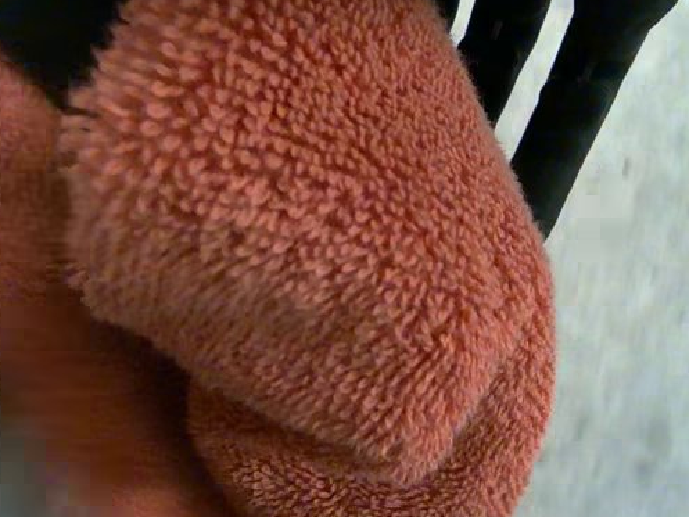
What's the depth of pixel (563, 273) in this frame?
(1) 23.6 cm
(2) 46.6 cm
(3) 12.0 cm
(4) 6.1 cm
2

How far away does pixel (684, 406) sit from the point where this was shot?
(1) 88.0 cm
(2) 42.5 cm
2

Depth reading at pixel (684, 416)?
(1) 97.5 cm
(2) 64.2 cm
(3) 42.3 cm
3

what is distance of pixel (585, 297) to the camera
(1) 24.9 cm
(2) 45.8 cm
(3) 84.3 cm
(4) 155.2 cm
2

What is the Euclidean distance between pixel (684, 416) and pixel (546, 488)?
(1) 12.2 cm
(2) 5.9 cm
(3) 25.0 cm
1

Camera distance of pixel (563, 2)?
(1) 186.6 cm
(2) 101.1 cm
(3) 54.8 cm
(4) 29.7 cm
3

